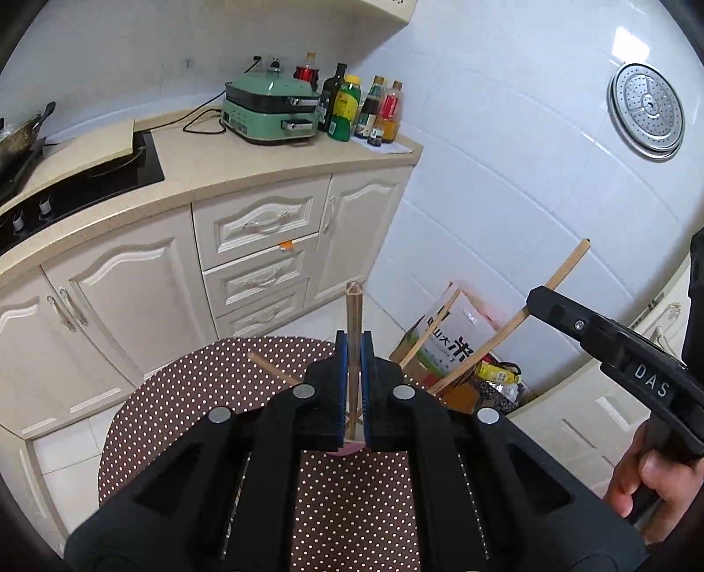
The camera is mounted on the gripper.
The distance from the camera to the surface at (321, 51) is 35.0 inches.
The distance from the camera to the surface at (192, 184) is 19.0 inches.
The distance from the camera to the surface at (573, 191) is 23.2 inches.
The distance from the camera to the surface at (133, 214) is 15.6 inches.
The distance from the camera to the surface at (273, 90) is 23.0 inches.
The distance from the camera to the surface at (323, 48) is 34.7 inches.
